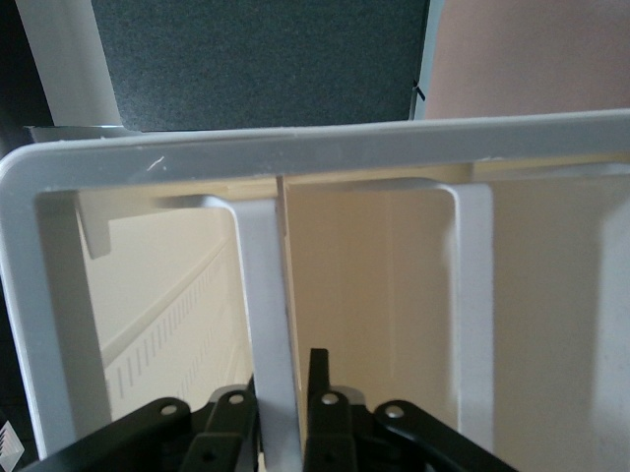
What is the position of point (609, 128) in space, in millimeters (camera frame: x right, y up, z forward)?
(89, 34, 115)

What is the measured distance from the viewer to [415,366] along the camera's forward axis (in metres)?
0.17

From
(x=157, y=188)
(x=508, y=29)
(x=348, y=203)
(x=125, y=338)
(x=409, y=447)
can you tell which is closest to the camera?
(x=409, y=447)

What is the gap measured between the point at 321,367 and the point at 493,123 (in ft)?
0.33

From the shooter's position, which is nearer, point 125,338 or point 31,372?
point 31,372

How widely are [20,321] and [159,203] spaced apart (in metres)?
0.05

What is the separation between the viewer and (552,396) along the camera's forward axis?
0.18m

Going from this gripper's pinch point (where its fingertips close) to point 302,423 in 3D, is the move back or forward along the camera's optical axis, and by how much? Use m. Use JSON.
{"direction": "back", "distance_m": 0.032}

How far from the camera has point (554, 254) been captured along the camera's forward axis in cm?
16.9

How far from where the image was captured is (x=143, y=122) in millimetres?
2465

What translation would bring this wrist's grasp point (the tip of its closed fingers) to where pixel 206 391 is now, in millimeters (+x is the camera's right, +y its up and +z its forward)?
(-66, -41, 95)

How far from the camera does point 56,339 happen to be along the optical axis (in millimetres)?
109

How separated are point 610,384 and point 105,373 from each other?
195mm

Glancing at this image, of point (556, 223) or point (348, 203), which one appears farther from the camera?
point (348, 203)

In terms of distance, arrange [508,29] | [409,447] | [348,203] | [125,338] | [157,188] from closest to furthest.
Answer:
1. [409,447]
2. [157,188]
3. [125,338]
4. [348,203]
5. [508,29]

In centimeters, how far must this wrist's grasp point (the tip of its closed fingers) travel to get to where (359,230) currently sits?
8.1

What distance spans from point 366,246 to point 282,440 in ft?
0.34

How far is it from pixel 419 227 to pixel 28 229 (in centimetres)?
12.7

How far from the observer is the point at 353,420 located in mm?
115

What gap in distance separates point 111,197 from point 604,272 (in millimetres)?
192

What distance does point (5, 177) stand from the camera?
0.10 meters

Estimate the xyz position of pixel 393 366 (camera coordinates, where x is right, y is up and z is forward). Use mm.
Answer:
(38, -65, 195)

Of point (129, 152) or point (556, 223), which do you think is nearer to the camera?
point (129, 152)

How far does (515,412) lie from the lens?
189 millimetres

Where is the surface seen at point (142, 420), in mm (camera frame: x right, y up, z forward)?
(-50, -51, 107)

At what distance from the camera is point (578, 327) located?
0.17 metres

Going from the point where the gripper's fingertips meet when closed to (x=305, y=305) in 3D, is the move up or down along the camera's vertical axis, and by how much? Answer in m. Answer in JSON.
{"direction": "up", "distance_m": 0.026}
